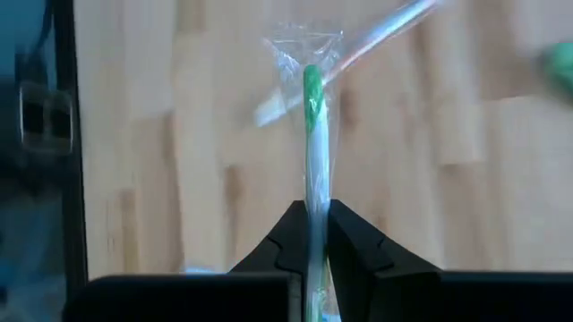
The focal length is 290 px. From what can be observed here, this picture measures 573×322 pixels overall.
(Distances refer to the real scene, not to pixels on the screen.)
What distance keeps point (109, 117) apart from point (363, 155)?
23.6cm

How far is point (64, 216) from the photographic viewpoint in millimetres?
269

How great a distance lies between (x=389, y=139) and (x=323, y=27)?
11.4 centimetres

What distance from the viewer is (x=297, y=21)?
10.19 inches

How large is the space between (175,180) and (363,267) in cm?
23.3

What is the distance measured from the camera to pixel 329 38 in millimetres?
255

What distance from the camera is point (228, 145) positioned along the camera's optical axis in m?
0.26

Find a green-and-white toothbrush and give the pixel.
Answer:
(312, 134)

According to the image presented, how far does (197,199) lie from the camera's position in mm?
258

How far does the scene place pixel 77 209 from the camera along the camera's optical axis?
0.27m

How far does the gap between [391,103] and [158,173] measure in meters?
0.22

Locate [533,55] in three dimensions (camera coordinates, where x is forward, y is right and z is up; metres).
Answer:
(0.237, 0.199, 0.087)

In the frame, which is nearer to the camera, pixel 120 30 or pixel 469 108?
pixel 469 108

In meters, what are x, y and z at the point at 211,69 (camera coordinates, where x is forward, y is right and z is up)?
(0.264, -0.074, 0.083)

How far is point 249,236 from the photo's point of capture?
9.91 inches

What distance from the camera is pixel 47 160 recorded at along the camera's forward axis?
254 mm

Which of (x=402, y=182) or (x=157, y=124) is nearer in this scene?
(x=402, y=182)
